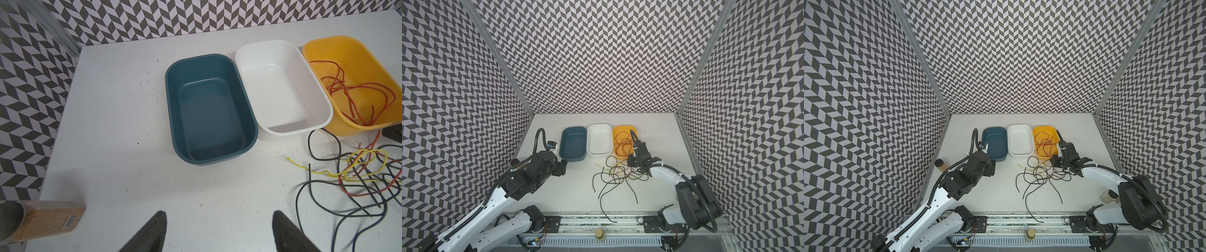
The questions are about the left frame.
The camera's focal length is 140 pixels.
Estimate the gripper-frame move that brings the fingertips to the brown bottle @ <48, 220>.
25.2 centimetres to the left, 11.6 centimetres down, 8.0 centimetres forward.
